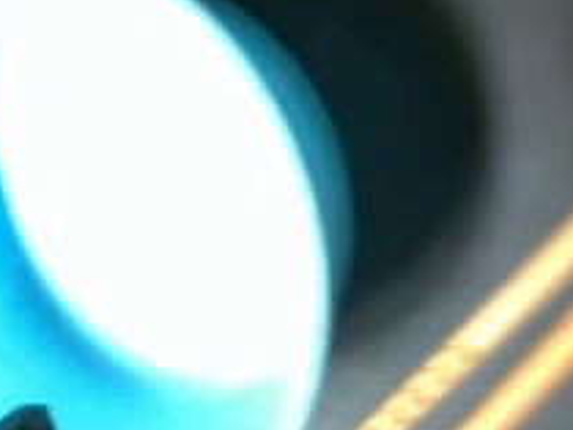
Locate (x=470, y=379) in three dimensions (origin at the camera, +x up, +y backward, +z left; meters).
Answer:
(-0.034, -0.186, -0.038)

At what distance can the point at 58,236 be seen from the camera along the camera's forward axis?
0.698 ft

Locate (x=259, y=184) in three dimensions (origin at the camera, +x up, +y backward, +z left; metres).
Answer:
(0.007, -0.189, 0.006)

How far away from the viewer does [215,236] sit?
0.648ft

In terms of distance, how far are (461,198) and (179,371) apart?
78mm

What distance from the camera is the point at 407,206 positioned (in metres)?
0.182

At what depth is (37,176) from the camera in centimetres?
20.9

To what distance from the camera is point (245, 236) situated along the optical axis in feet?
0.635

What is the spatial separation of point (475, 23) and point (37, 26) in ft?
0.306

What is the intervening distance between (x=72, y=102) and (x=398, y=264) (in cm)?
8.1

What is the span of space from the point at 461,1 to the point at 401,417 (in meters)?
0.090

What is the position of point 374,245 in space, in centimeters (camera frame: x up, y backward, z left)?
(-0.6, -18.7, -1.9)

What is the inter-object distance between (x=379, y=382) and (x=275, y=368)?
0.075 feet

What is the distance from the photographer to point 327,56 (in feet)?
0.592

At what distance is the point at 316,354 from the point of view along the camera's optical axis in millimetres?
146

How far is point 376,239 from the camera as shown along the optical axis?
187 mm

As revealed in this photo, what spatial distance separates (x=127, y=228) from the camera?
8.16 inches
